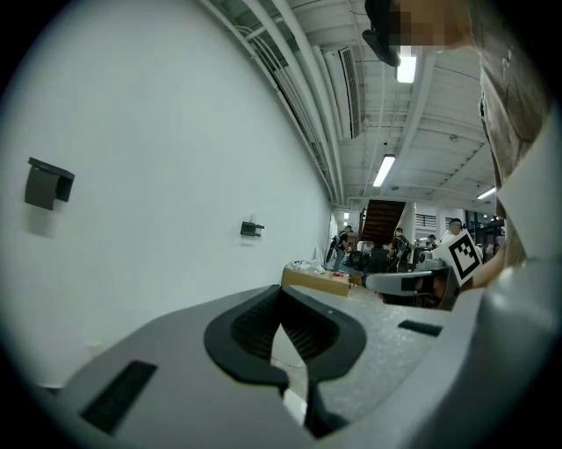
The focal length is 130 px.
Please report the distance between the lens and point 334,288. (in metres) 1.369 m
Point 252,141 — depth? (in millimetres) 983 mm
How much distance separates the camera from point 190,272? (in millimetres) 645 mm
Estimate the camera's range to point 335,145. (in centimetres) 178.8 cm
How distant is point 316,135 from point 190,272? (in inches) 87.1 in
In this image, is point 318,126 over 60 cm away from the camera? Yep
